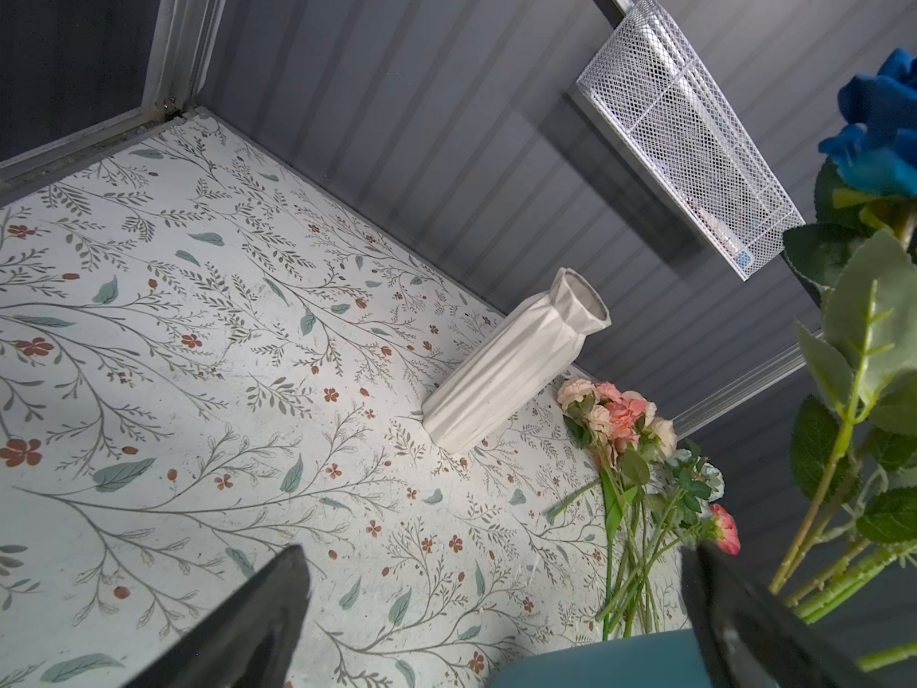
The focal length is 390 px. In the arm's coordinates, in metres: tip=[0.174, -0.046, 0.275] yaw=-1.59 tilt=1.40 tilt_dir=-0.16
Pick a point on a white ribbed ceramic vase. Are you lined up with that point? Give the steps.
White ribbed ceramic vase: at (513, 363)
Going straight down, the gripper lands: below the picture
Offset right in the picture: about 0.117 m
Offset up in the picture: about 0.248 m
Picture right, in the arm's axes = (cos(yaw), sin(yaw)) = (cos(-1.59), sin(-1.59)) = (-0.019, -1.000)
Picture up, in the arm's axes = (-sin(yaw), cos(yaw)) = (1.000, -0.019)
Move = offset right * picture right + offset up * picture up = 0.117 * (-0.019, -1.000) + 0.248 * (1.000, -0.019) = (0.246, -0.122) m
New position = tip + move = (0.174, -0.046) + (0.246, -0.122) = (0.420, -0.168) m
Distance to move = sqrt(0.246^2 + (-0.122)^2) = 0.275 m
Lined up (within 0.02 m)? 0.275 >= 0.02, so no
